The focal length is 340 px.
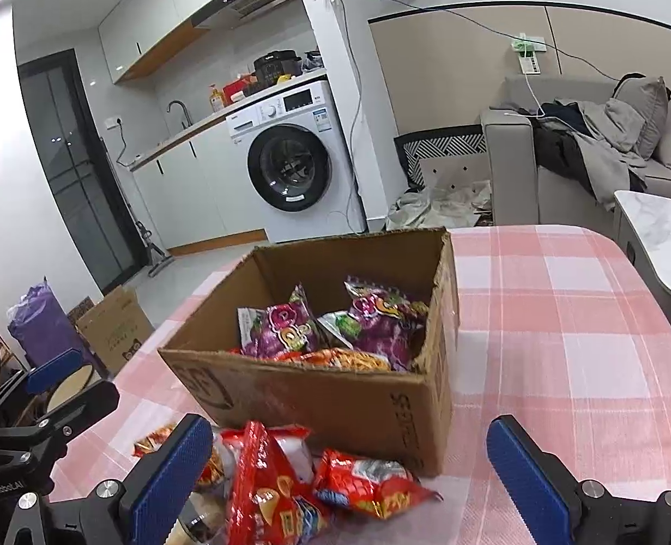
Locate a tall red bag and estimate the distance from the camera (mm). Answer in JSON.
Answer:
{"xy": [264, 510], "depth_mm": 135}

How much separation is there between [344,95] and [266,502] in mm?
1962

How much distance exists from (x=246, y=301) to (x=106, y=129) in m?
3.170

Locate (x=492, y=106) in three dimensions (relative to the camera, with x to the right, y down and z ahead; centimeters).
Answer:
(111.8, -127.9, 206.3)

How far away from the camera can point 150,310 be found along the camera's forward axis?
2203mm

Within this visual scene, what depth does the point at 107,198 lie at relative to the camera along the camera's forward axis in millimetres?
2481

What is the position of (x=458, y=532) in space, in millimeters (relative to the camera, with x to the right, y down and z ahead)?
(76, 158, 151)

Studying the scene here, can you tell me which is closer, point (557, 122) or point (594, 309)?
point (594, 309)

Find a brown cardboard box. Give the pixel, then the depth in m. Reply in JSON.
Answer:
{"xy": [334, 401], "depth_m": 0.175}

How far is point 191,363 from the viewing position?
0.709 feet

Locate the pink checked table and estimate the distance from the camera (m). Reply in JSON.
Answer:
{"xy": [580, 385], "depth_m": 0.214}

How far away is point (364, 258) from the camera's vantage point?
1.031ft

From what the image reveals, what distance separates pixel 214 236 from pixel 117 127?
59.82 inches

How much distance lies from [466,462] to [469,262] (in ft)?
0.956

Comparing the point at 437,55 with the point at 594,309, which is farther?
the point at 437,55

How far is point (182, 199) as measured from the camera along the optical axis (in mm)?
2676

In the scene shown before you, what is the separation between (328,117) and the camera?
1811 mm

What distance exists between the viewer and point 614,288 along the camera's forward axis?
30.0 centimetres

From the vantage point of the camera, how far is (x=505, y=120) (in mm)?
1279

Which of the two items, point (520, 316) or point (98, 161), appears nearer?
point (520, 316)

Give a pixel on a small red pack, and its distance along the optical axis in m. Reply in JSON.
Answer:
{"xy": [367, 480], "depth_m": 0.162}
